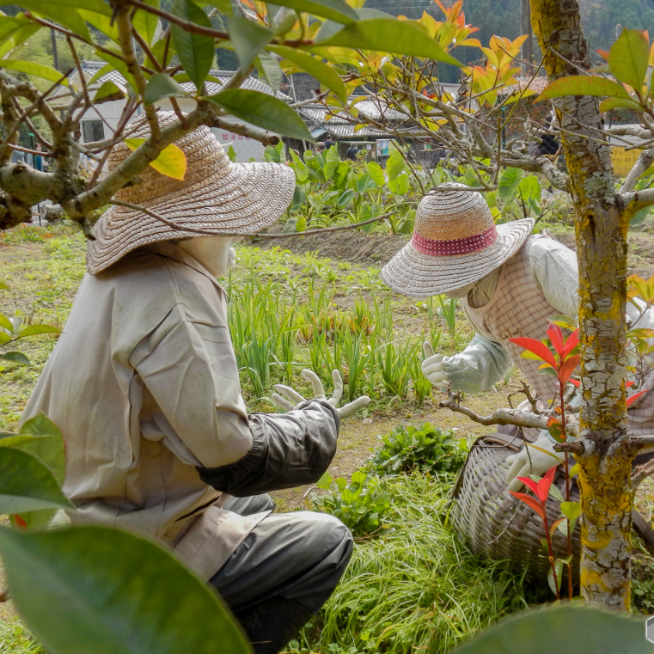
[request] Is the woven bamboo basket more than 0.84 m wide, edge to edge?
[reply] No.
[request] Please compare the straw hat at pixel x=189, y=198 and the cloth glove at pixel x=319, y=394 and say which is nearer to the camera. Reply in plain English.
[reply] The straw hat at pixel x=189, y=198 and the cloth glove at pixel x=319, y=394 differ in depth, and the closer of them is the straw hat.
[request] I'd like to know the distance between the dark grey trousers at pixel x=284, y=558 and the cloth glove at pixel x=319, y=394. Reply in plain English.
[reply] The cloth glove at pixel x=319, y=394 lies at a distance from the dark grey trousers at pixel x=284, y=558 of about 0.42 m.
